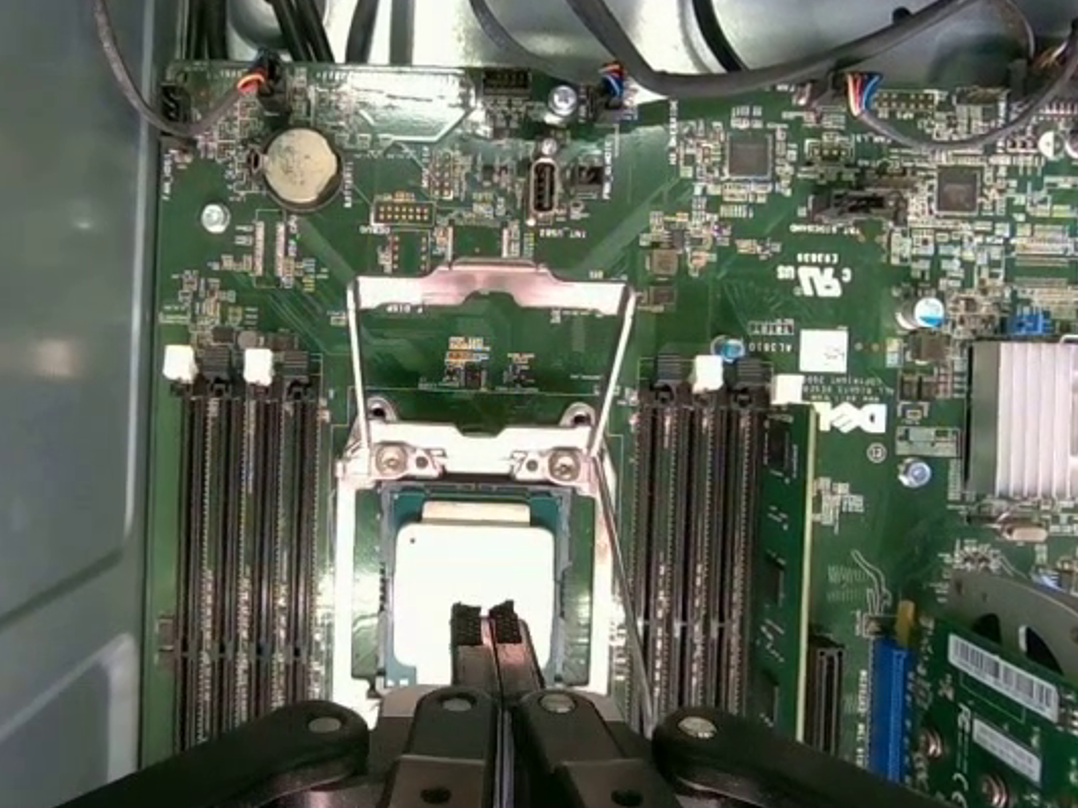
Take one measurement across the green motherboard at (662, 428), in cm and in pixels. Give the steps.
Physical size ~ 22.6 cm
Endpoints: (154, 408), (968, 441)
Apparent size = sqrt((968 - 154)**2 + (441 - 408)**2) = 815 px
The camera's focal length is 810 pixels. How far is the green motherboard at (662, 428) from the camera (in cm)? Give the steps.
Depth = focal length * physical size / apparent size = 810 * 22.6 / 815 = 22.5 cm
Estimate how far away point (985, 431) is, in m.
0.214
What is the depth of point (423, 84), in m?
0.223
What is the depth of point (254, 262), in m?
0.223
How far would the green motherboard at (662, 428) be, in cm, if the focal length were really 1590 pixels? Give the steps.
Depth = focal length * physical size / apparent size = 1590 * 22.6 / 815 = 44.1 cm
